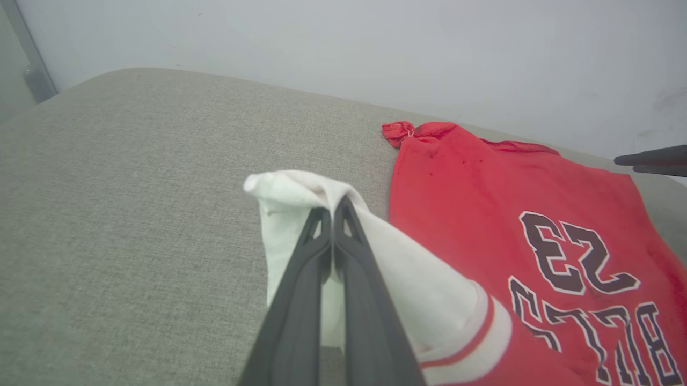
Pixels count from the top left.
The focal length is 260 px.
Measured from the camera, the pale wall seen at (376, 53) is five hundred thirty-seven millimetres away.
Measured in 3D, the distance from point (122, 79) to the pale wall seen at (376, 53) is four hundred thirty-six millimetres.
Straight-line distance, point (307, 154) to point (142, 153): one hundred fifty-four millimetres.
The distance between the lens and point (439, 69) is five hundred fifty millimetres.
